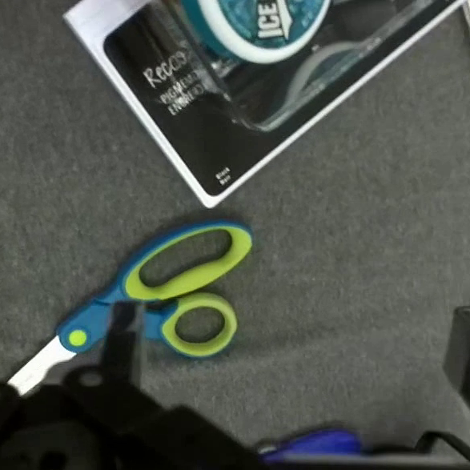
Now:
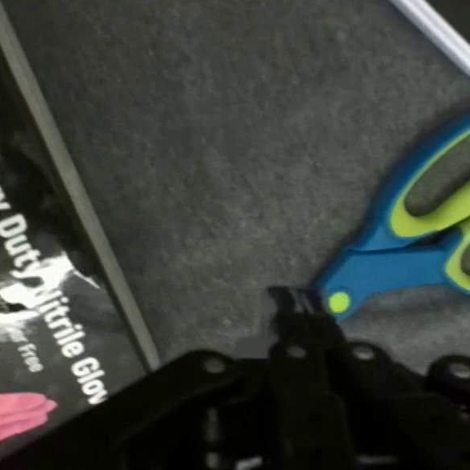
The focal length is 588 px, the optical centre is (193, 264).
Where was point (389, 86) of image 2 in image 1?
[142, 190]
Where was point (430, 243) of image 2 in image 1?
[156, 308]
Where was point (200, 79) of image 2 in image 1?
[3, 148]
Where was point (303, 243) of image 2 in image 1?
[61, 287]
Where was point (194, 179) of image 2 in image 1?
out of view
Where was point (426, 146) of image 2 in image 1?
[161, 237]
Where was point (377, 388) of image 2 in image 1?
on the gripper
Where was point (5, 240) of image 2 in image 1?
out of view
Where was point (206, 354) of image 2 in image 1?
on the gripper
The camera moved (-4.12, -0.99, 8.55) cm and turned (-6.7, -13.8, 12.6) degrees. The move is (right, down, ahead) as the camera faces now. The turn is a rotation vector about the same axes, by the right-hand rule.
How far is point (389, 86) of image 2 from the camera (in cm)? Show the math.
In image 1: (142, 190)
Lens distortion: small
Without the rotation = (142, 190) rotated by (6.7, 13.8, -12.6) degrees = (261, 116)
Parallax in x = 261 - 389 = -128 px
Pixels from centre = 261 - 193 = 68 px
Depth = (focal length * move right - pixels from centre * move ahead) / parallax = (588 * (-4.12) - 68 * 8.55) / (-128) = (-2422.56 - 581.4) / (-128) = -3003.96 / (-128) = 23.5 cm
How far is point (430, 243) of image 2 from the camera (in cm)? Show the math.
In image 1: (156, 308)
Lens distortion: small
Without the rotation = (156, 308) rotated by (6.7, 13.8, -12.6) degrees = (301, 231)
Parallax in x = 301 - 430 = -129 px
Pixels from centre = 301 - 193 = 108 px
Depth = (focal length * move right - pixels from centre * move ahead) / parallax = (588 * (-4.12) - 108 * 8.55) / (-129) = (-2422.56 - 923.4) / (-129) = -3345.96 / (-129) = 25.9 cm
